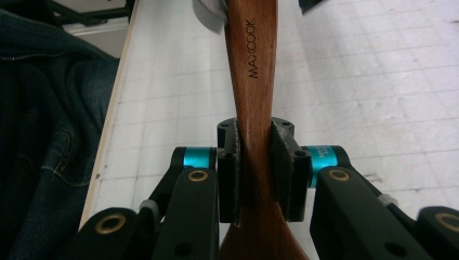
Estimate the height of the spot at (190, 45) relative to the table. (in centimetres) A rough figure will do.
0 centimetres
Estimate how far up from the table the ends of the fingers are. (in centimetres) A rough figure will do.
3 centimetres
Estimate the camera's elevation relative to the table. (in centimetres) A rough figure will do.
13 centimetres
